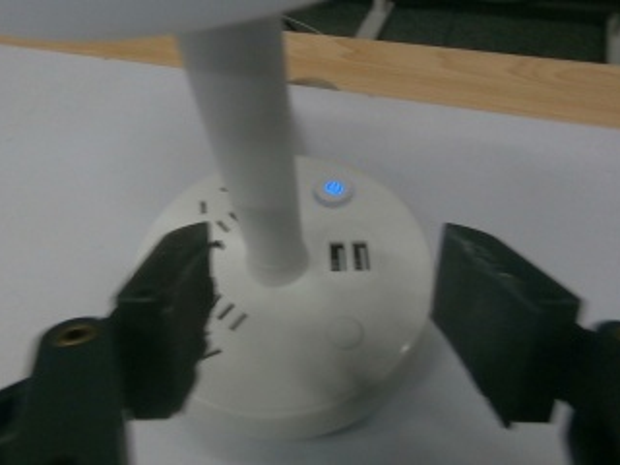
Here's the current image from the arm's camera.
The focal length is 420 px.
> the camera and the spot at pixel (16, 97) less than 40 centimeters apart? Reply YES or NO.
YES
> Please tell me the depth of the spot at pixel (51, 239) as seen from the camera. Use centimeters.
20.8 centimeters
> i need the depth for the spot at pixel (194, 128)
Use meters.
0.255 meters
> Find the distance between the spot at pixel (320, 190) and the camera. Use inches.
7.0 inches
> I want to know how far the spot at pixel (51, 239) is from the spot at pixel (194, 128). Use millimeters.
103 millimeters
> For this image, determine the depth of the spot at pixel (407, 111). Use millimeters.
256 millimeters
